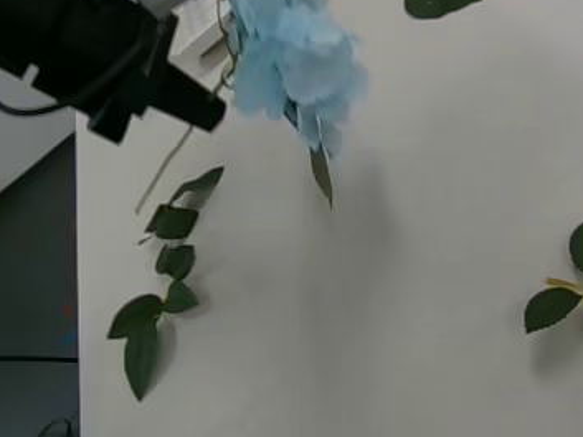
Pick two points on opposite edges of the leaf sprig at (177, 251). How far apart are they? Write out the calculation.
True size ≈ 23.2 cm
Endpoints: (130, 383), (206, 172)
Size in the image = √((206 - 130)² + (383 - 172)²) = 224 px
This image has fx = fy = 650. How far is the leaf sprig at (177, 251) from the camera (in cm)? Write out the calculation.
Distance = focal length × true size / size in the image = 650 × 23.2 / 224 = 67.3 cm
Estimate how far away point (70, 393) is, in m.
1.956
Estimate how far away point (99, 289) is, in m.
0.707
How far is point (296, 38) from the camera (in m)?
0.405
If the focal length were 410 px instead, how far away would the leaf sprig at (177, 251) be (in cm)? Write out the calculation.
Distance = focal length × true size / size in the image = 410 × 23.2 / 224 = 42.5 cm
